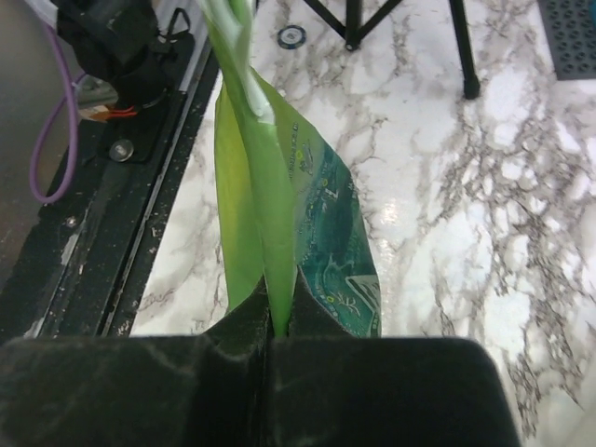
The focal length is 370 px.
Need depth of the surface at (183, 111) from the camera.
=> 46.2 centimeters
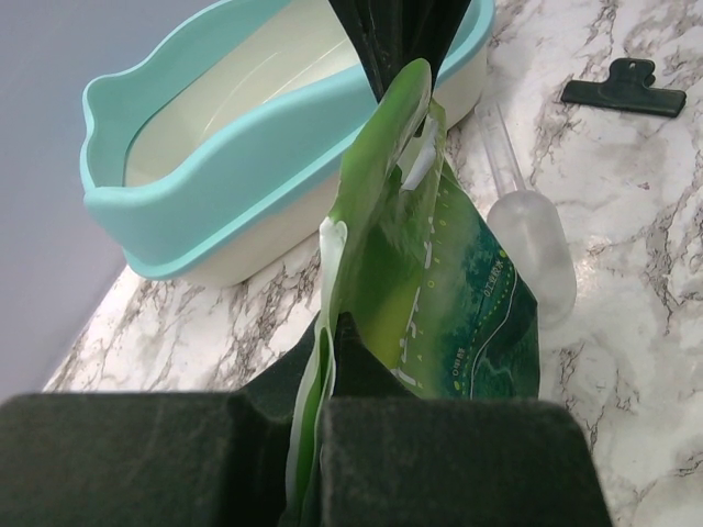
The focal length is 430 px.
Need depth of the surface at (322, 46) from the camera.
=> 62.7 centimeters
